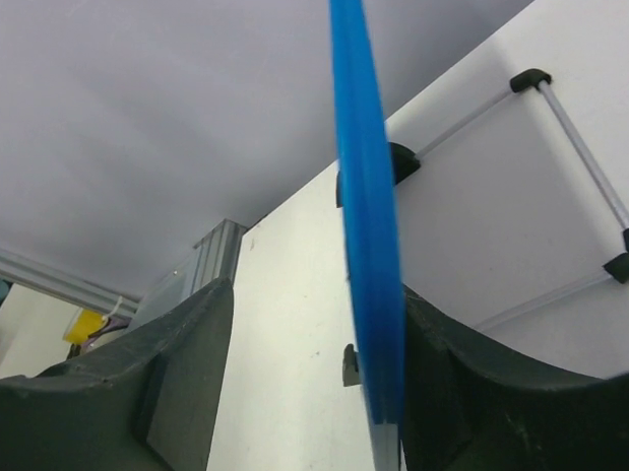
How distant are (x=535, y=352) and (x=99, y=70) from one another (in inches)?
17.69

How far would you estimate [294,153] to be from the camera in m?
0.501

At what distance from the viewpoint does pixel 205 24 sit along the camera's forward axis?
1.304ft

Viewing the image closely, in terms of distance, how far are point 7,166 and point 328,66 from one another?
41.5 cm

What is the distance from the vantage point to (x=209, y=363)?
0.118 meters

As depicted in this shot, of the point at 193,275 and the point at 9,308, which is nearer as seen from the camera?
the point at 193,275

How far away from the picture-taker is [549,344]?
7.83 inches

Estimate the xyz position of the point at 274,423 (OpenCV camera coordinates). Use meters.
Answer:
(-0.029, 0.140, 0.327)

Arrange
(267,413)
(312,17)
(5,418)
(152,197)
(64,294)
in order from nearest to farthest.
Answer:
(5,418), (267,413), (312,17), (152,197), (64,294)

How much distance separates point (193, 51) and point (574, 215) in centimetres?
35.6

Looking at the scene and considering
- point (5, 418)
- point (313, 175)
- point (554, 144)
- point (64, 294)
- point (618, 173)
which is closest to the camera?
point (5, 418)

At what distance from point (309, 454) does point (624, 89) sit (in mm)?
279

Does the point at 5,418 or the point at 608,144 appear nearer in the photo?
the point at 5,418

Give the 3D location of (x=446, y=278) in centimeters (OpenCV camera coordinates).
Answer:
(7.9, 2.6, 26.3)

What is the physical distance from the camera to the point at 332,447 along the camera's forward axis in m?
0.272

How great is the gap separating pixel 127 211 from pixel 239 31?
30.4cm

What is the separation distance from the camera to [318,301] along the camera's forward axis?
14.03 inches

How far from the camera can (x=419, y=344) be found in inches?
3.96

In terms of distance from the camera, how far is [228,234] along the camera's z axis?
579mm

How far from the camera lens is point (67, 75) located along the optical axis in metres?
0.441

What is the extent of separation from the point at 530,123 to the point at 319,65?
220 millimetres

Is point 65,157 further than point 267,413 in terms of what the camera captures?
Yes

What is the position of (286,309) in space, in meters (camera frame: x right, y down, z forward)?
(-0.025, 0.065, 0.391)
